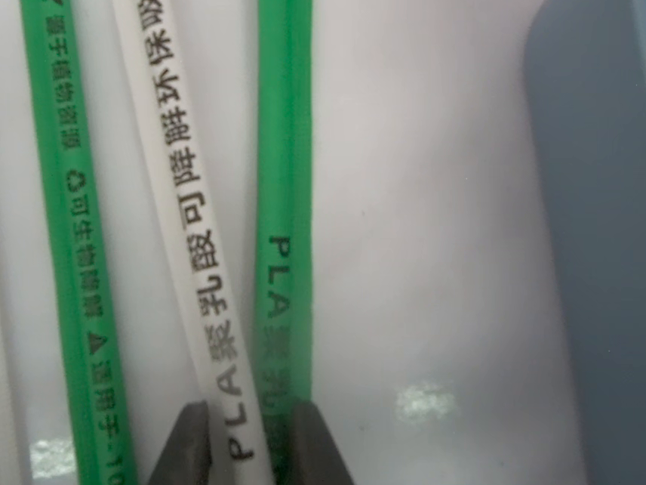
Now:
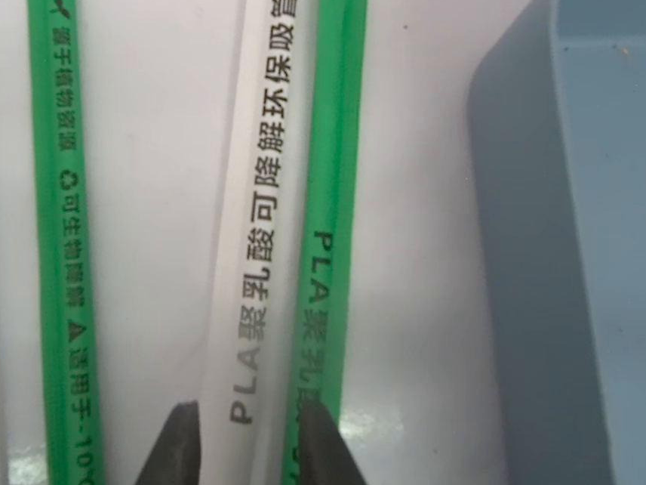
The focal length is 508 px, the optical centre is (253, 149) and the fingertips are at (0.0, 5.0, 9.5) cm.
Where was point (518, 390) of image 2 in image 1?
[600, 396]
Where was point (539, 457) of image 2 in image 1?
[631, 476]
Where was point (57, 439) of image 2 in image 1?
[87, 459]
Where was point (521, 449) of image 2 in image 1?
[607, 464]
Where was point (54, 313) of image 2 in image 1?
[72, 325]
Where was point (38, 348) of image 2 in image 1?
[59, 362]
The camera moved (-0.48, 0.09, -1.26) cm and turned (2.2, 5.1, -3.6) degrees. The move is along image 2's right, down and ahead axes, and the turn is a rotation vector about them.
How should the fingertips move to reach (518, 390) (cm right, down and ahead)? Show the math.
Match in image 1: (600, 396)
Lens distortion: small
With the camera's turn undone = (600, 396) rotated by (-2.2, -5.1, 3.6) degrees = (527, 426)
Shift in y = 426 - 390 = 36 px
Pixels from centre = 426 - 149 = 277 px
Depth = (focal length * move down - pixels from centre * move ahead) / shift = (508 * 0.09 - 277 * (-1.26)) / 36 = (45.72 - (-349.02)) / 36 = 394.74 / 36 = 11.0 cm
Right of the camera: about 5.7 cm
Down from the camera: about 4.9 cm
Offset = (right, down, depth) - fingertips = (5.7, 4.9, 11.0) - (0.0, 5.0, 9.5) = (5.7, -0.1, 1.5) cm
Between the fingers? no
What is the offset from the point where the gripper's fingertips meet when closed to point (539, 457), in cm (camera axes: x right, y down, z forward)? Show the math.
Match in image 1: (631, 476)
Lens distortion: small
With the camera's turn undone = (631, 476) rotated by (-2.2, -5.1, 3.6) degrees = (553, 505)
Shift in y = 505 - 457 = 48 px
Pixels from centre = 505 - 149 = 356 px
Depth = (focal length * move down - pixels from centre * move ahead) / shift = (508 * 0.09 - 356 * (-1.26)) / 48 = (45.72 - (-448.56)) / 48 = 494.28 / 48 = 10.3 cm
Right of the camera: about 5.8 cm
Down from the camera: about 5.9 cm
Offset = (right, down, depth) - fingertips = (5.8, 5.9, 10.3) - (0.0, 5.0, 9.5) = (5.8, 0.9, 0.8) cm
Between the fingers? no
